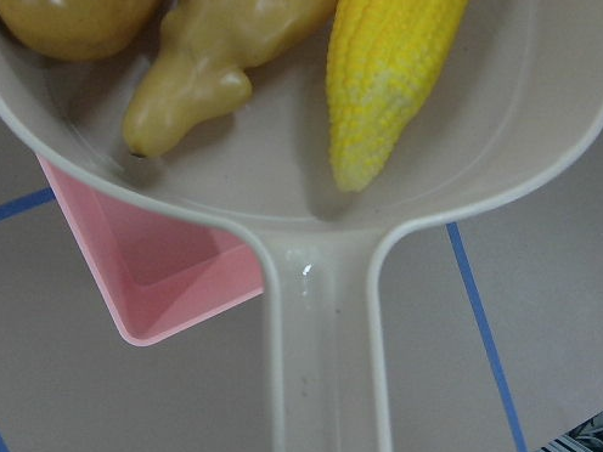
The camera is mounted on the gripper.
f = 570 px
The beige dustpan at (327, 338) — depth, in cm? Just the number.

13.4

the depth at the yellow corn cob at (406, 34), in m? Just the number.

0.173

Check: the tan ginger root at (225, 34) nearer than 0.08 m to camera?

no

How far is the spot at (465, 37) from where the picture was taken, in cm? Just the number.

21.0

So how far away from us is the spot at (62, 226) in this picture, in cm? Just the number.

40.8

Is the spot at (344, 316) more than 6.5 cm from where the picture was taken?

yes

